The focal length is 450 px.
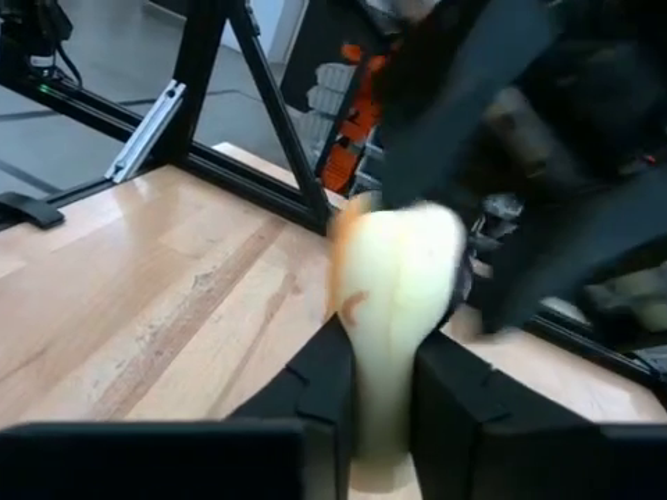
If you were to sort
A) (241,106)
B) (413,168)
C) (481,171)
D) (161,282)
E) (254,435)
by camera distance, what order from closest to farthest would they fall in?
1. (254,435)
2. (413,168)
3. (481,171)
4. (161,282)
5. (241,106)

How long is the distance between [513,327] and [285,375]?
65 mm

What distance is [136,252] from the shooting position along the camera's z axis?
0.414m

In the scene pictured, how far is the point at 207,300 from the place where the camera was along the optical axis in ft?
1.292

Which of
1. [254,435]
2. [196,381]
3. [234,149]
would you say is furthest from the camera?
[234,149]

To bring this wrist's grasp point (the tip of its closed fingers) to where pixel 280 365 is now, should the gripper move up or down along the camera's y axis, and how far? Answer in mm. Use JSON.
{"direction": "down", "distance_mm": 74}

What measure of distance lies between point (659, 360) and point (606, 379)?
0.389ft

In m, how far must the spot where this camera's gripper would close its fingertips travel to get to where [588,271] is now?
0.066

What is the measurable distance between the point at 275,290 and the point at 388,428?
367mm

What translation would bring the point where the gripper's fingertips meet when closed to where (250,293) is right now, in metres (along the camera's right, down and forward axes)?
(-0.089, 0.023, 0.321)

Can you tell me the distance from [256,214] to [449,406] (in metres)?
0.530

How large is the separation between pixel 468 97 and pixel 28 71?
27.26 inches

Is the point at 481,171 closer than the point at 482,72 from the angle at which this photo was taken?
No

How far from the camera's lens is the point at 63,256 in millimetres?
368

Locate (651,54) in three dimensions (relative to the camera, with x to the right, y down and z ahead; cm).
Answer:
(9.7, -6.0, 13.8)

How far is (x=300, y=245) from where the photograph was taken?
558mm

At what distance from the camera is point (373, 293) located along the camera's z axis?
3.54 inches

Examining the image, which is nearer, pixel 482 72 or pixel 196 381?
pixel 482 72

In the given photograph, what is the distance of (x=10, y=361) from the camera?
270 millimetres

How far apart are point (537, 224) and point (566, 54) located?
0.054 metres

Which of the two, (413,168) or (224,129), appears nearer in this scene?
(413,168)

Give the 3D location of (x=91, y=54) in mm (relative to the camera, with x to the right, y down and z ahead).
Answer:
(-1870, -1503, 3430)

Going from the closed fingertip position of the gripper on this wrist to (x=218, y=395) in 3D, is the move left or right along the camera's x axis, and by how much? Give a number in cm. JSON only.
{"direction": "left", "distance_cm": 8.9}

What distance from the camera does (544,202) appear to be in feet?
0.514

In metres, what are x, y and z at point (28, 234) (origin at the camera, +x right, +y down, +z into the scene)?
(-0.258, -0.013, 0.375)

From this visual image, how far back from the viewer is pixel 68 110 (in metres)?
0.614

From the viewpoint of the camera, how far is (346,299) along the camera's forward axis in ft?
0.301
